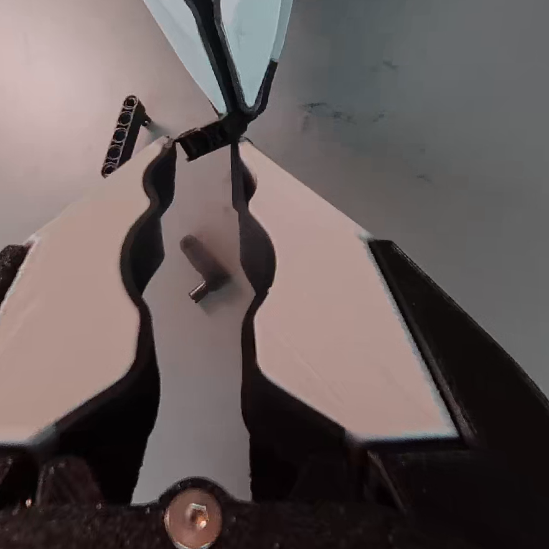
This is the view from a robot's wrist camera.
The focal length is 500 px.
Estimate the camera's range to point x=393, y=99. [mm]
~196 mm.
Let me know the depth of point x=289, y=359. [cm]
~7.7 cm.
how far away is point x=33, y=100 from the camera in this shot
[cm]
~22.9 cm.
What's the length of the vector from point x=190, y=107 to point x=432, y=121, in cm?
~10.0 cm.
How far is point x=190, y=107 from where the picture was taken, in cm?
~21.2 cm.
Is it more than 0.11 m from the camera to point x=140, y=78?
Yes.
